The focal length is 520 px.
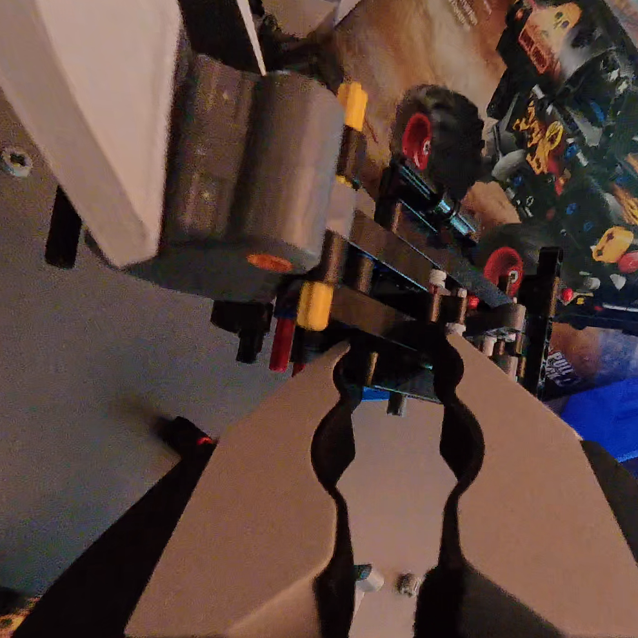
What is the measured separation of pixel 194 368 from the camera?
190 mm

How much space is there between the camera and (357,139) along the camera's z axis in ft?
0.33

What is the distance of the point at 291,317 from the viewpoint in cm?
10.5

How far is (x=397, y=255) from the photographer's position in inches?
4.77

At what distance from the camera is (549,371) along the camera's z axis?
1.081 ft

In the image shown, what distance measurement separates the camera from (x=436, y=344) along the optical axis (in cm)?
13.0

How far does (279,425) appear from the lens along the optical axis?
0.320ft

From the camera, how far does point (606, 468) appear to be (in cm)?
7.8

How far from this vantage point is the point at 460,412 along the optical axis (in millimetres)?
97
